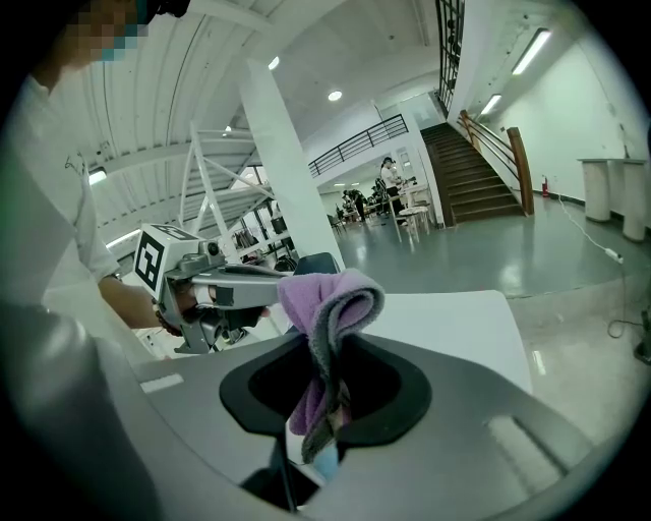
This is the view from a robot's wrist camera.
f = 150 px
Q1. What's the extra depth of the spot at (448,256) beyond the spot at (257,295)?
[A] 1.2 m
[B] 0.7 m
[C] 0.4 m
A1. A

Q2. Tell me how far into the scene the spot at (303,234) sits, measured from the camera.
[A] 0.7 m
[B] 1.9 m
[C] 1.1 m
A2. C

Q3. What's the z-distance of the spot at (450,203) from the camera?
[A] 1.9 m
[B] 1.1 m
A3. A

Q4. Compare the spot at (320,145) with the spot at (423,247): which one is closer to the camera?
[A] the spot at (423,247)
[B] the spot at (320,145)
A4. A

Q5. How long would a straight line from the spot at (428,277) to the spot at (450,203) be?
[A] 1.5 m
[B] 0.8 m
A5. A

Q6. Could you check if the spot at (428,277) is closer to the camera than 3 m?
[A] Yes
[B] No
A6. A

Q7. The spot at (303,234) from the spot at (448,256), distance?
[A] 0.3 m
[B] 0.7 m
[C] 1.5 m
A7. C

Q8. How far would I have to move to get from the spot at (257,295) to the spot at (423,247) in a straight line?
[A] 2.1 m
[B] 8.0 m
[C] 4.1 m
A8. A

